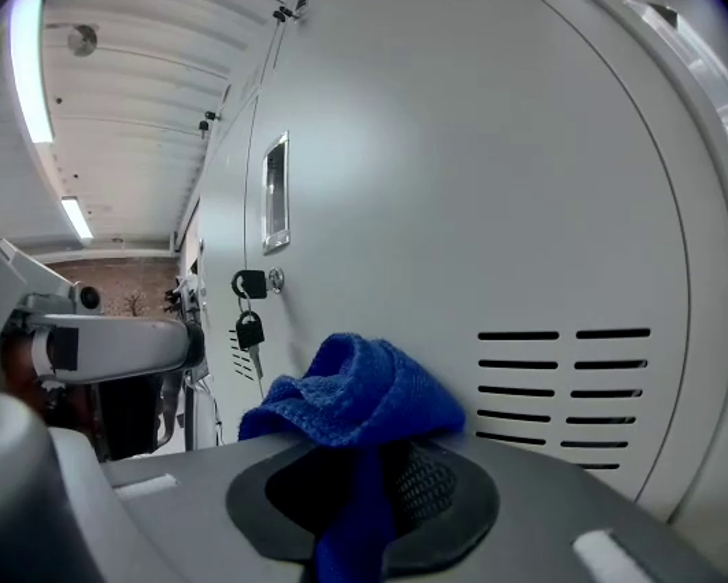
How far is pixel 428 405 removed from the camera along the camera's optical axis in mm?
79

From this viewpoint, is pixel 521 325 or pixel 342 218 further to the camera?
pixel 342 218

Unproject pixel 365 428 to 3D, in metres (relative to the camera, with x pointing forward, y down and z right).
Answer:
(0.065, 0.049, 0.000)

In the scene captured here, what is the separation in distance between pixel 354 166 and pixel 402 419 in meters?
0.127

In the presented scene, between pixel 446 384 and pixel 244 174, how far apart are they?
0.279m

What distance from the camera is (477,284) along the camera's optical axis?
0.234 feet

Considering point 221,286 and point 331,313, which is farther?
point 221,286

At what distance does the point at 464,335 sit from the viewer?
7.4cm

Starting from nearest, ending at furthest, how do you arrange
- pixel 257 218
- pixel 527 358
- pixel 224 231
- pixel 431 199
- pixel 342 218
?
pixel 527 358, pixel 431 199, pixel 342 218, pixel 257 218, pixel 224 231

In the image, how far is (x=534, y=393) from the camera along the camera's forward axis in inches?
2.23

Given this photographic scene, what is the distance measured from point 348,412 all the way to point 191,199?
3.602 metres

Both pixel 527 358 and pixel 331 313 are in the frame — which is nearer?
pixel 527 358

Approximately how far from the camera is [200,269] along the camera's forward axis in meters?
0.351

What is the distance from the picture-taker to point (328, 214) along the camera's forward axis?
12.0cm

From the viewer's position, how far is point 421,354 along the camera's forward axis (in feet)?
0.279

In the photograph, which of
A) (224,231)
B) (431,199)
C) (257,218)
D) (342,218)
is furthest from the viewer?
(224,231)

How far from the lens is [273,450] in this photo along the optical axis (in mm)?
56

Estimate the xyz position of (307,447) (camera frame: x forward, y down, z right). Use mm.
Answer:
(62, 57, -21)

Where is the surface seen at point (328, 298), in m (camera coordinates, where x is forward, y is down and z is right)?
(0.121, 0.004, -0.021)

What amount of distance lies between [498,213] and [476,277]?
0.025 metres

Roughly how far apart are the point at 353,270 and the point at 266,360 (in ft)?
0.431

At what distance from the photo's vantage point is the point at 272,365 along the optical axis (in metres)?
0.170

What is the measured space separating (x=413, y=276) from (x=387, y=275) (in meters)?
0.013
